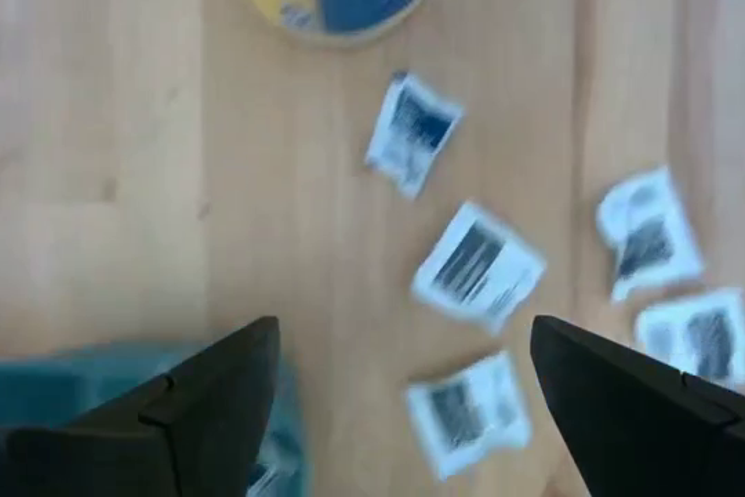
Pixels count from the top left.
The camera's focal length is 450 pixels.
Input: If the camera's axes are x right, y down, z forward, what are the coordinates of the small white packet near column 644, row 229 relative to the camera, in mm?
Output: (139, -12, 218)
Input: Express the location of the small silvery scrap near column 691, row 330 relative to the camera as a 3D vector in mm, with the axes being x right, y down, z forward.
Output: (164, 38, 219)
